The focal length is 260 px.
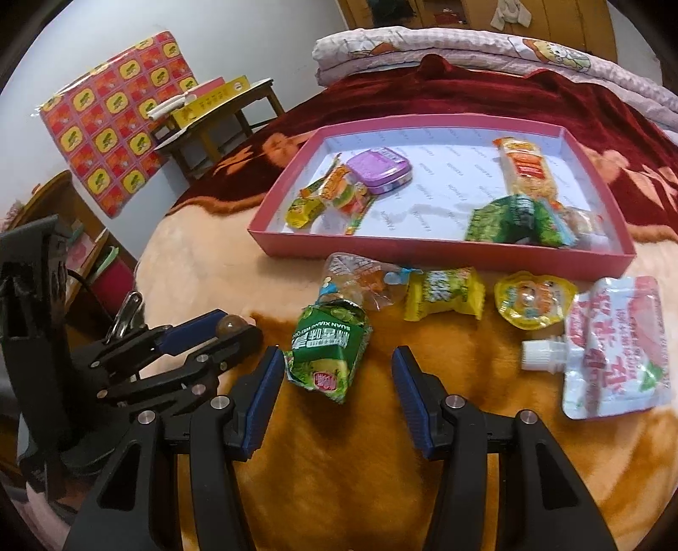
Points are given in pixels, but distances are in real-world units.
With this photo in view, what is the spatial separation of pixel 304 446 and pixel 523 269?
0.157 meters

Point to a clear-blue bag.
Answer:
[360,280]

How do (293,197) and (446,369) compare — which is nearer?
(446,369)

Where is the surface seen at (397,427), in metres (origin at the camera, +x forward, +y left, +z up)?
(0.115, -0.029, -0.071)

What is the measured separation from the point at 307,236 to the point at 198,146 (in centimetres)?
145.9

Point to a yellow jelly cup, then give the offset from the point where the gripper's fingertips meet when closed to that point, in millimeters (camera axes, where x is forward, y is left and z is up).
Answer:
(532, 301), offset (-21, -99, 28)

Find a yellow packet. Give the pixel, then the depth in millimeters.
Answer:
(443, 293), 128 millimeters

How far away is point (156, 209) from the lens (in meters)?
1.069

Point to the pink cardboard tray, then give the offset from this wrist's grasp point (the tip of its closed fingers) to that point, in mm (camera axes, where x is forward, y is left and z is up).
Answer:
(445, 254), offset (7, -58, 53)

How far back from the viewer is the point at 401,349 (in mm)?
108

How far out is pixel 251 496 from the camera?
0.108 meters

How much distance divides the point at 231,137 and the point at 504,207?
1.706 metres

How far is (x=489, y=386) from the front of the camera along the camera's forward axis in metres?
0.110

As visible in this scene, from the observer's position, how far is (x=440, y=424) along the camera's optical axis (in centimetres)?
6.7

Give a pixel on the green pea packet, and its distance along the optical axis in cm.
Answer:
[329, 348], 11.1 cm

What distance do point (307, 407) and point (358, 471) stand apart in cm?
4.7

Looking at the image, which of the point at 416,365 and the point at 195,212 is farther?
the point at 195,212

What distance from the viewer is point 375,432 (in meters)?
0.116

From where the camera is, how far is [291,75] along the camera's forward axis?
162.3 centimetres

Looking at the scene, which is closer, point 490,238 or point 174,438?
point 174,438

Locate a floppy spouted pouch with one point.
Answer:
(615, 343)

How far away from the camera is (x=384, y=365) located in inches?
5.33

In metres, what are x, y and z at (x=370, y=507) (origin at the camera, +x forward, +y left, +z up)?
(0.093, -0.015, -0.110)
